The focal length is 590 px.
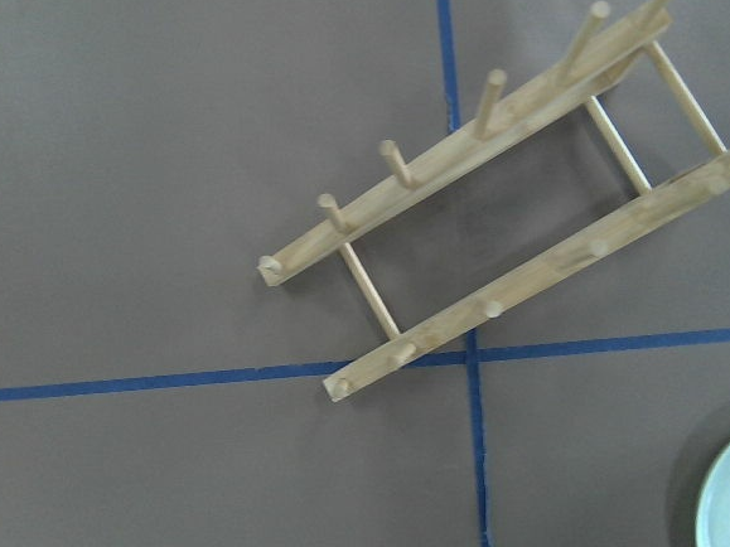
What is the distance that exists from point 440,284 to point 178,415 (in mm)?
231

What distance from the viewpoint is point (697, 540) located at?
0.413 m

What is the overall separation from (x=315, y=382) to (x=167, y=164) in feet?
0.699

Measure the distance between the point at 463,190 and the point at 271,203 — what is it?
0.497ft

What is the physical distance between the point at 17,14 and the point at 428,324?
0.430 meters

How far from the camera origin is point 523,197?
1.495 ft

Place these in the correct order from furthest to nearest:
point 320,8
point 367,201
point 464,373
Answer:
point 320,8, point 464,373, point 367,201

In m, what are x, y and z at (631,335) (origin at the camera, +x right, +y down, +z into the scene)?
(0.201, 0.047, 0.441)

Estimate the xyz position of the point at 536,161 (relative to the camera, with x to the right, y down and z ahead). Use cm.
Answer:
(13.3, -8.7, 45.7)

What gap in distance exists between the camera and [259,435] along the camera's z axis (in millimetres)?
455

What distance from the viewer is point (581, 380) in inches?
17.36

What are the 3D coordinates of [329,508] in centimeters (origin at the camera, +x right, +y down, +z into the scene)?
(-2.7, 18.1, 44.6)

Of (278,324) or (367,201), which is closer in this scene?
(367,201)

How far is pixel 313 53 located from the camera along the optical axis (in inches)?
18.76

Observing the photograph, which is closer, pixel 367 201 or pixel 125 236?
pixel 367 201

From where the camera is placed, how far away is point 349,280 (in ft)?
1.508

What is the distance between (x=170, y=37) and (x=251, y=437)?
33.1 cm

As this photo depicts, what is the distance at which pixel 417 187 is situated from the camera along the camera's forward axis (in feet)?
1.343

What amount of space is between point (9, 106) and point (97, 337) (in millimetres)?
208

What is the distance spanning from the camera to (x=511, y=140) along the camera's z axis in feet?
1.461

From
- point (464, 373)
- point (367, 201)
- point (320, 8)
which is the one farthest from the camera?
point (320, 8)

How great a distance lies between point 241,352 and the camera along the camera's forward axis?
0.461m

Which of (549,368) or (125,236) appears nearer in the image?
(549,368)
